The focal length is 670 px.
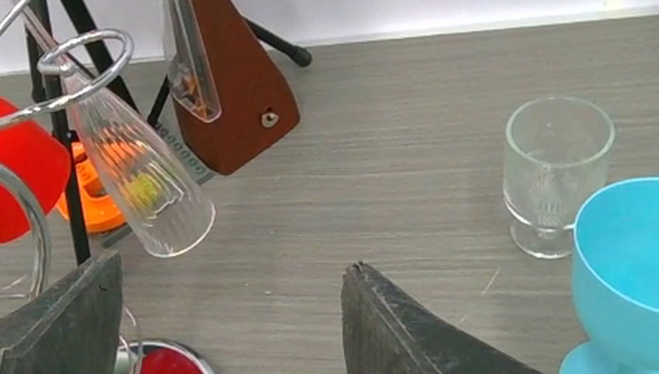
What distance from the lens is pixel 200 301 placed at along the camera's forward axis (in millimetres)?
571

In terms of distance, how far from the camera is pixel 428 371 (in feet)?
0.281

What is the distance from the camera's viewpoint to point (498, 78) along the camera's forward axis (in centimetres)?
69.8

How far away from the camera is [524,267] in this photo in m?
0.548

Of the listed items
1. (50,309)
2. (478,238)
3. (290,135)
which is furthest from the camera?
(290,135)

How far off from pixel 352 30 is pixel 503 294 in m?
0.389

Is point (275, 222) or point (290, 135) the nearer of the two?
point (275, 222)

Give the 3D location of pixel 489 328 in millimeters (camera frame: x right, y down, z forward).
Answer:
(117, 106, 518)

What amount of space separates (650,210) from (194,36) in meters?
0.380

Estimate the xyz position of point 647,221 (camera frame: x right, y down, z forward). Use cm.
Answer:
(17.2, 1.9, 39.2)

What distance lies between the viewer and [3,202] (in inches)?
15.73

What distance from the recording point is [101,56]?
60.8 cm

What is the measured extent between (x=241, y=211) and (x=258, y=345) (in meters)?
0.145

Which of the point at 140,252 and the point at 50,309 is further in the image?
the point at 140,252

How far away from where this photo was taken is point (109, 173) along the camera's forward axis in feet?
1.312

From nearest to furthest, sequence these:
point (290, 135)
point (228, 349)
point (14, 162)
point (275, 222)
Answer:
point (14, 162) → point (228, 349) → point (275, 222) → point (290, 135)

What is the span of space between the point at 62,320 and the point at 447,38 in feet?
2.301

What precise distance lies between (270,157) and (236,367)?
0.228 m

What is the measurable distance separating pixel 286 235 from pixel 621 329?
0.310 metres

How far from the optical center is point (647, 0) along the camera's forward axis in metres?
0.744

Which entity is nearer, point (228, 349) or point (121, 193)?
point (121, 193)

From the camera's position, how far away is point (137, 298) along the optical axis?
0.583m

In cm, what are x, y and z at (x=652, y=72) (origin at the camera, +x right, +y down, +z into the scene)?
(29.7, -10.7, 66.9)
